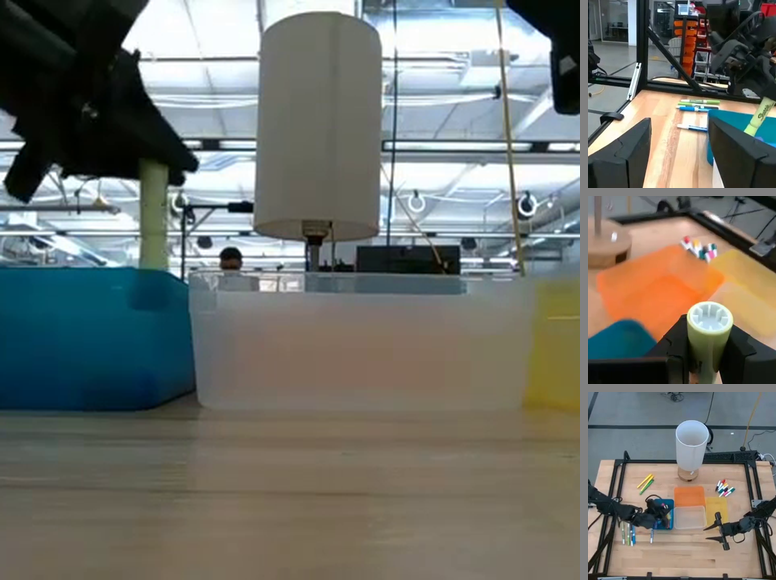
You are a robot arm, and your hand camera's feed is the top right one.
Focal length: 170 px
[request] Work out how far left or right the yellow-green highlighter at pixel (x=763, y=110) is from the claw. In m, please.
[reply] Right 0.151m
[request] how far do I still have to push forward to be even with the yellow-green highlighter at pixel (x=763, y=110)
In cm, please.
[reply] 14.9cm
